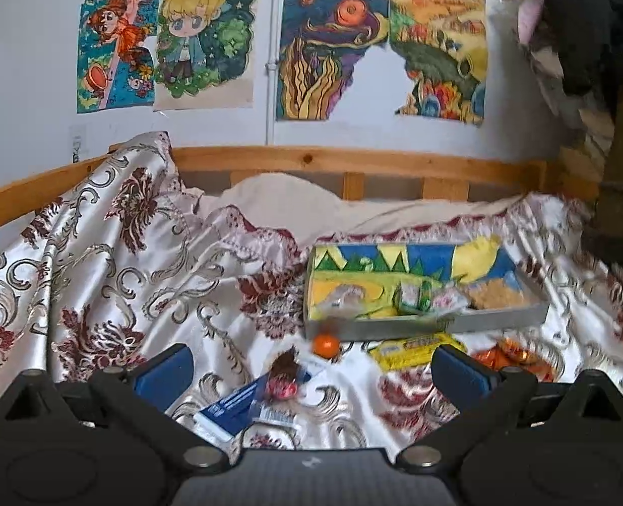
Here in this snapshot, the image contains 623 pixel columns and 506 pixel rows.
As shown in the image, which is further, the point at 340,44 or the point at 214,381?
the point at 340,44

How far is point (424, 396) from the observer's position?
1.220 ft

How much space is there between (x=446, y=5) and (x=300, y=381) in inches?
35.87

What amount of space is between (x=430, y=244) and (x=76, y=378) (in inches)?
24.48

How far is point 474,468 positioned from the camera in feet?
0.170

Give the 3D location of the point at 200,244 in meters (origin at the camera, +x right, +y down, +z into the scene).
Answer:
(-0.187, -0.015, 0.612)

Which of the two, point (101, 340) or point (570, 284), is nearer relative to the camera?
point (101, 340)

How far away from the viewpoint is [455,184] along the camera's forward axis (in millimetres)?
841

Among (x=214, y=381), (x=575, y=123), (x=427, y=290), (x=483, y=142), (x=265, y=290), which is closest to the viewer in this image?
(x=214, y=381)

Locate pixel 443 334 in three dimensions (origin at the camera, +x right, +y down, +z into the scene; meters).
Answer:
(0.169, 0.105, 0.452)

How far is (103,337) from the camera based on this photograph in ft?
1.226

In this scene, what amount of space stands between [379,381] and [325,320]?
113 mm

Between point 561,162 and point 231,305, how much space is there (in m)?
0.877

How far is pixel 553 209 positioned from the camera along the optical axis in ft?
2.148

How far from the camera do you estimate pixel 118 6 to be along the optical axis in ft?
2.418

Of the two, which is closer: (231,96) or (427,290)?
(427,290)

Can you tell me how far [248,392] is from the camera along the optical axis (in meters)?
0.352

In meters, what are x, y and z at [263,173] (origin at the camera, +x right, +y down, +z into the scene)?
(-0.106, -0.176, 0.809)

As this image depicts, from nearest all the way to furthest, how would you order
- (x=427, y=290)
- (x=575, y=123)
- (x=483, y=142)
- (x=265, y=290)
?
1. (x=427, y=290)
2. (x=265, y=290)
3. (x=575, y=123)
4. (x=483, y=142)

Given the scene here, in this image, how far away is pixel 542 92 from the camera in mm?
743

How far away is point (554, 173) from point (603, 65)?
0.398 meters

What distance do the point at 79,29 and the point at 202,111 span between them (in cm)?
47.5

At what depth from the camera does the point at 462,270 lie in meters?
0.645
